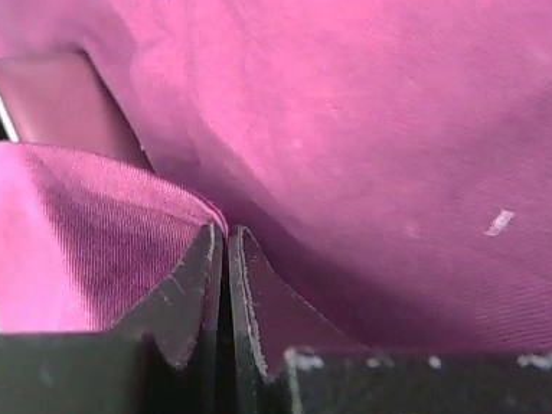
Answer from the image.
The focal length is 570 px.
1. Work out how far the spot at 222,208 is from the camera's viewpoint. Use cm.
16.1 cm.
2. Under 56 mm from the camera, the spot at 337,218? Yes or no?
No.
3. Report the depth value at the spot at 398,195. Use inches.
4.3 in.
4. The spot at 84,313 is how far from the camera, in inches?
5.7 in.
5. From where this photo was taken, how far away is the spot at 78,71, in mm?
203 mm.
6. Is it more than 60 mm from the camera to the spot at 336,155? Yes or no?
Yes.
